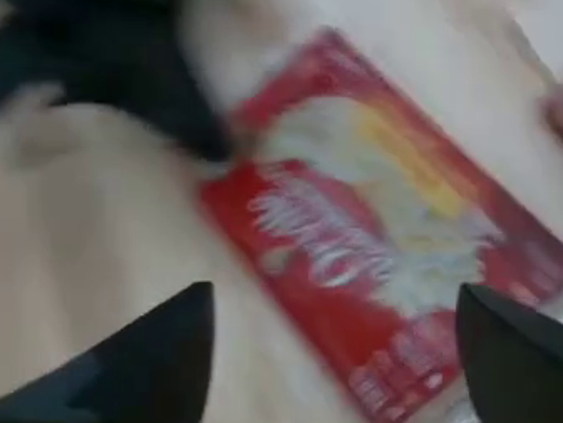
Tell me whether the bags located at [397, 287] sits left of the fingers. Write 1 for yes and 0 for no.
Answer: 0
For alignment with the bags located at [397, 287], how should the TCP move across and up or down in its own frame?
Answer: 34 mm right, 47 mm down
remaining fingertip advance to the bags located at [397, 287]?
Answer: around 94 mm
